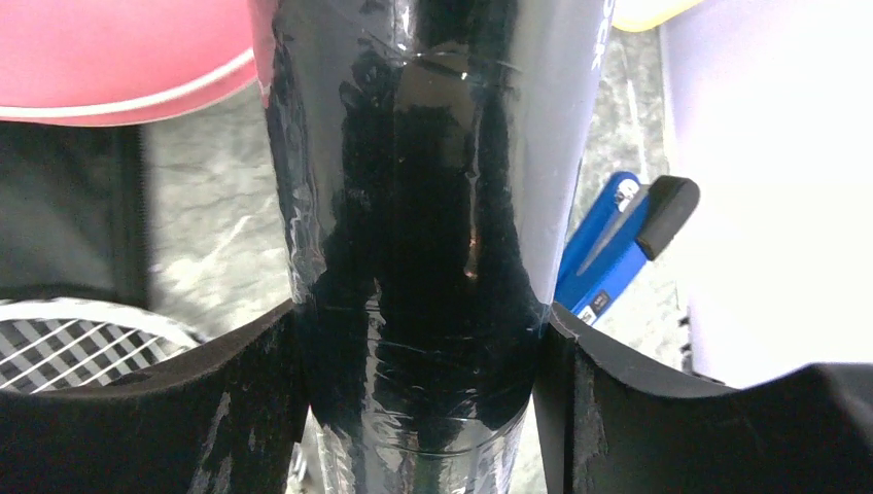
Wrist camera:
Along the camera's viewing axis, the tube at <428, 93> is 7 centimetres out.
